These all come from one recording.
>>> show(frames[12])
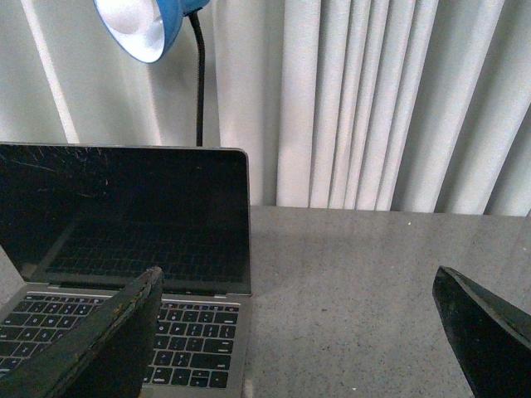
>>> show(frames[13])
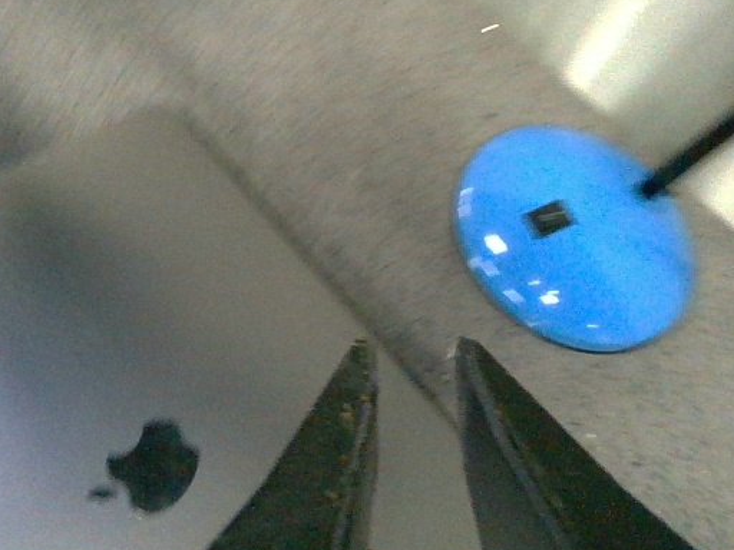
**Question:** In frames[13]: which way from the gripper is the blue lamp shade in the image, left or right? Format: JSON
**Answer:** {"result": "right"}

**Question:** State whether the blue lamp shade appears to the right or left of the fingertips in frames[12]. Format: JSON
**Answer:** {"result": "left"}

